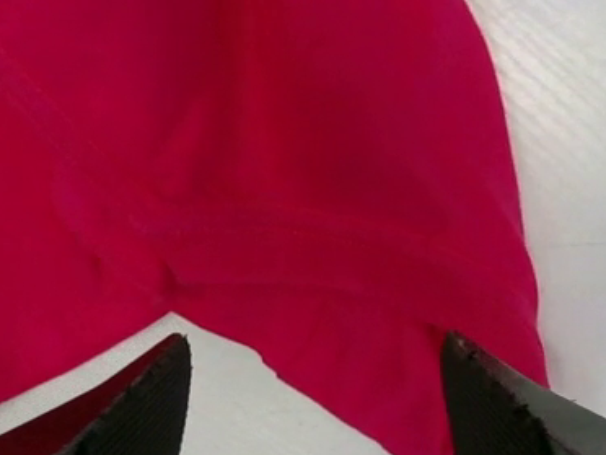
Input: From the viewpoint of this shot, is the spot at pixel (512,284) under 100 millimetres away? Format: JSON
Output: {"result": false}
Input: What's the as-the-crow-flies distance from the spot at pixel (67,300) to the spot at pixel (512,284)? In millimetres, please. Format: JSON
Output: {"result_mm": 176}
Input: Let me know whether the spot at pixel (217,203) is farther from the camera than 400 millimetres. Format: JSON
Output: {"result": false}
